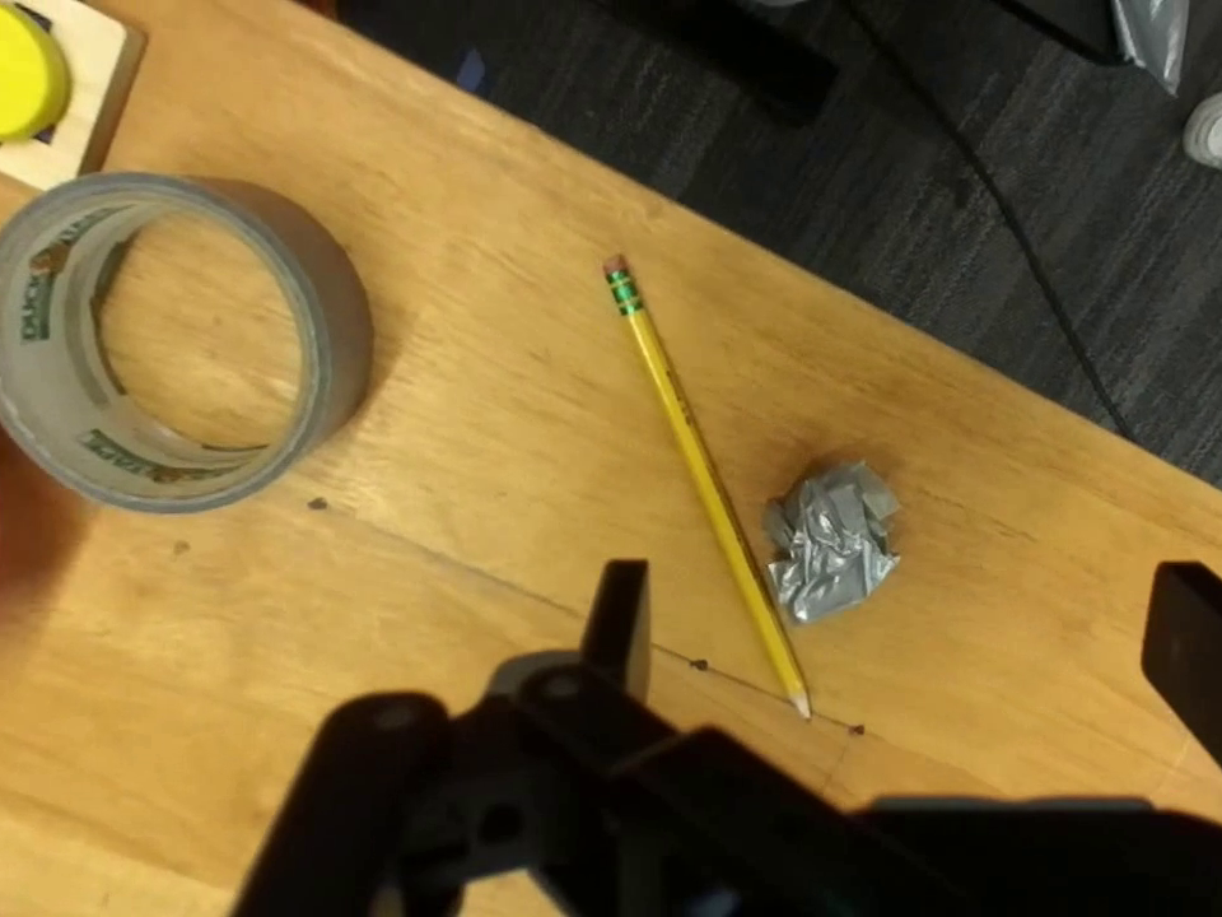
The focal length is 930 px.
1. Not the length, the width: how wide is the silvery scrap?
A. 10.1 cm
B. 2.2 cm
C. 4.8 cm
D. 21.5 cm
C.
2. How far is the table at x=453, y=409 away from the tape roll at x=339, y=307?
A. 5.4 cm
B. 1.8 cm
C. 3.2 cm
A.
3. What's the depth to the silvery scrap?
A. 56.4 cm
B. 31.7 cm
B.
